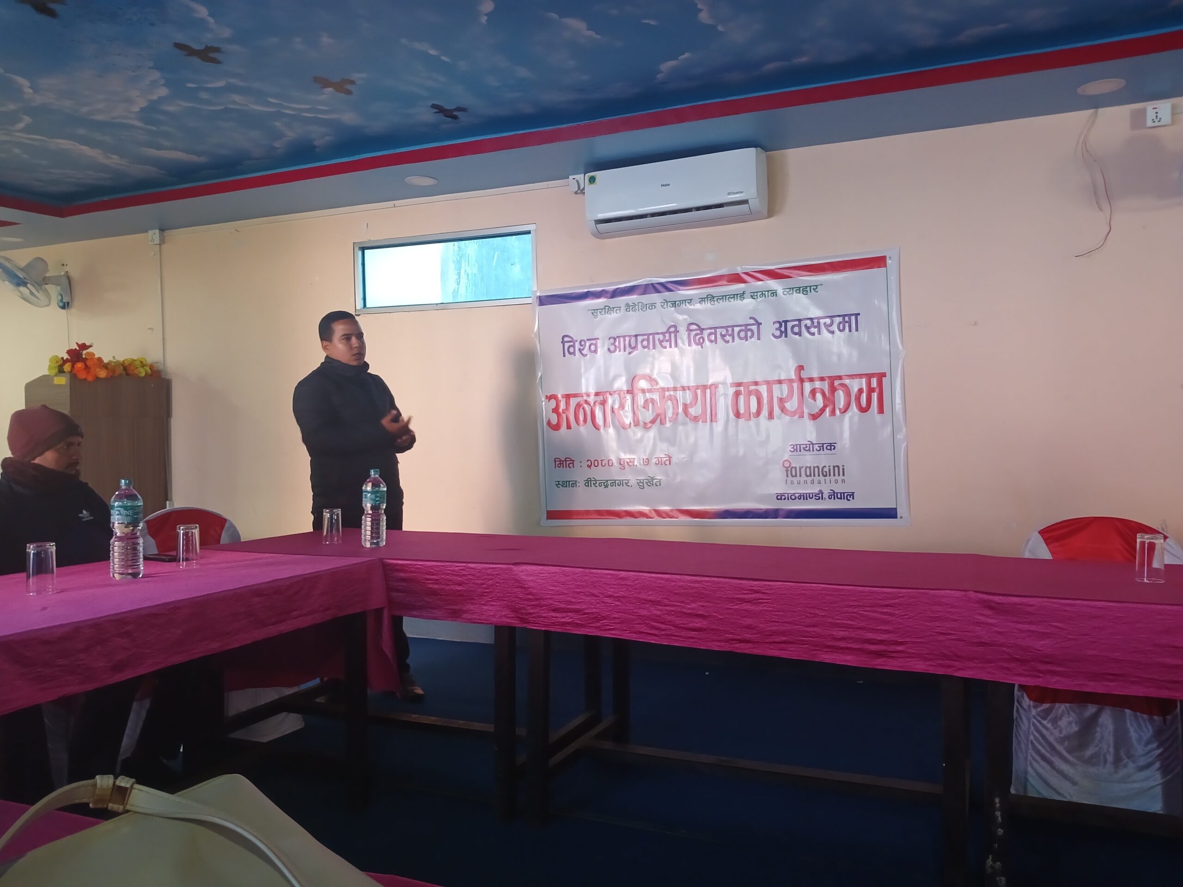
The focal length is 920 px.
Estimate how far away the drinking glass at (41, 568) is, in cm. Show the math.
Edge pixels: (41, 542), (41, 594)
Physical size ~ 12.9 cm
Size in the image = 594 - 542 = 52 px
Distance from the camera = focal length * physical size / size in the image = 920 * 12.9 / 52 = 228.2 cm
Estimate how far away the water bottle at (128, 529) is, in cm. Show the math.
Edge pixels: (126, 478), (126, 578)
Physical size ~ 27.4 cm
Size in the image = 578 - 478 = 100 px
Distance from the camera = focal length * physical size / size in the image = 920 * 27.4 / 100 = 252.1 cm
